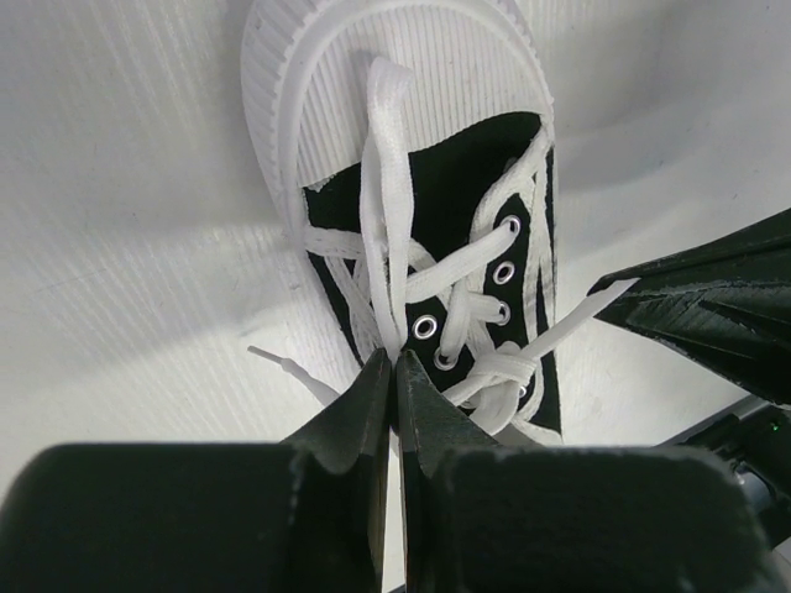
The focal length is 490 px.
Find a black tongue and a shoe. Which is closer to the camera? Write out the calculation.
Black tongue: pixel (454, 172), depth ≈ 14.0 cm
Shoe: pixel (399, 114), depth ≈ 11.6 cm
Compare the depths: 11.6 < 14.0
Answer: shoe
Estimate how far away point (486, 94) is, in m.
0.132
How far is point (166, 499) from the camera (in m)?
0.031
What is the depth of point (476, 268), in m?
0.151
